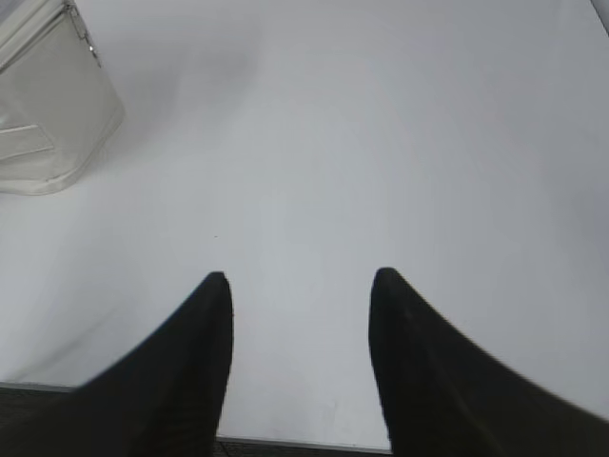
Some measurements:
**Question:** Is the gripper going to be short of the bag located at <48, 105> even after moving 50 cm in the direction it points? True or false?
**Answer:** False

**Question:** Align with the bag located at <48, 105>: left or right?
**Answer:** Left

